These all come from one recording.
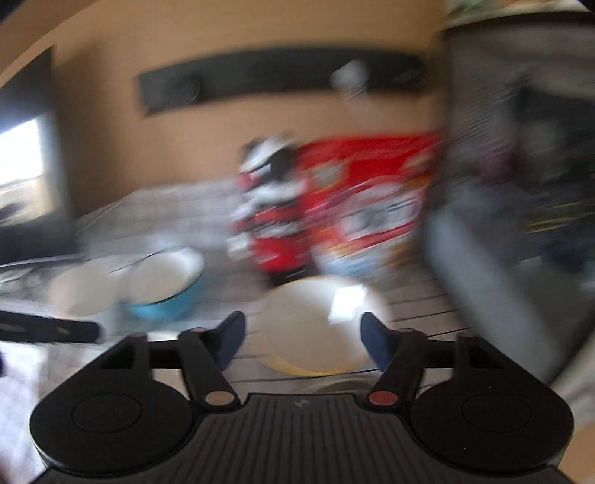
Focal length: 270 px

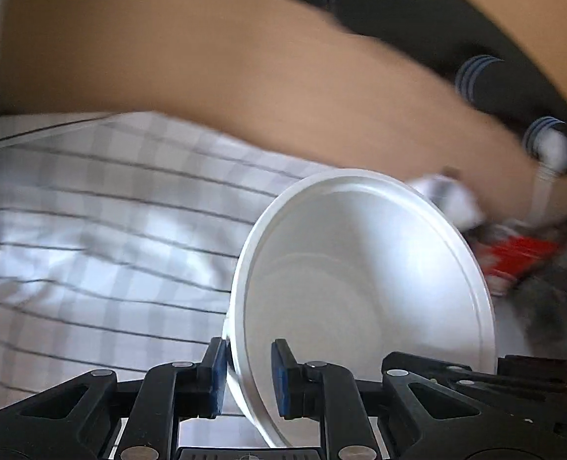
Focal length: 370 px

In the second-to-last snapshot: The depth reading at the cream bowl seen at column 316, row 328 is 0.363 m.
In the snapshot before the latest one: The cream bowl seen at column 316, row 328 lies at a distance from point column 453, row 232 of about 0.256 m.
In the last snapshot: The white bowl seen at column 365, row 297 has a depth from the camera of 0.187 m.
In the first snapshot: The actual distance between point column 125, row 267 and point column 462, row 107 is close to 0.637 m.
